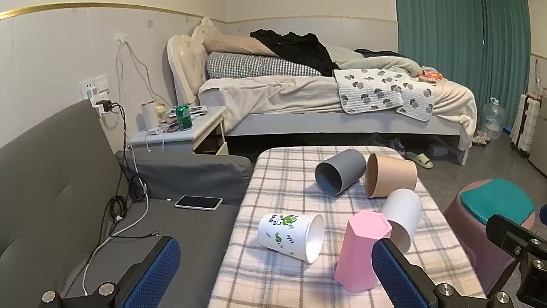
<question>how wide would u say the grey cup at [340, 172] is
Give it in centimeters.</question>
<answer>approximately 7.0 cm</answer>
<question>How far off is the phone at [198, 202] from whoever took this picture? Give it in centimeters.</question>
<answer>approximately 79.6 cm</answer>
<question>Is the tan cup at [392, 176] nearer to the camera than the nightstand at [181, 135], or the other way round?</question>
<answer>the tan cup</answer>
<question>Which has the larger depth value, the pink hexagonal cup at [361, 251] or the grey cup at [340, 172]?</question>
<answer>the grey cup</answer>
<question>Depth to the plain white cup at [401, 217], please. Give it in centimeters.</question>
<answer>approximately 29.2 cm</answer>
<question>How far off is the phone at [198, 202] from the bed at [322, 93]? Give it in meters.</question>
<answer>approximately 0.993 m</answer>
